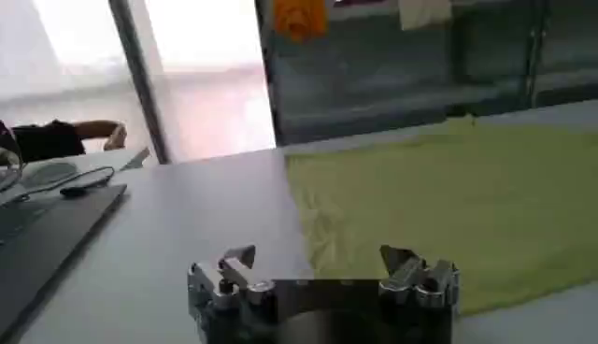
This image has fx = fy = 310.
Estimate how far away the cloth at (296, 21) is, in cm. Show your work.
True size ≈ 18.0 cm
Opposite edges: (275, 21), (327, 21)
Apparent size = 327 - 275 = 52 px
Depth = focal length * true size / apparent size = 310 * 18.0 / 52 = 107.3 cm
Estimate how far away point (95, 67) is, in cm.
161.4
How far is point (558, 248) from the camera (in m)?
0.28
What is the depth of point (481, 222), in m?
0.33
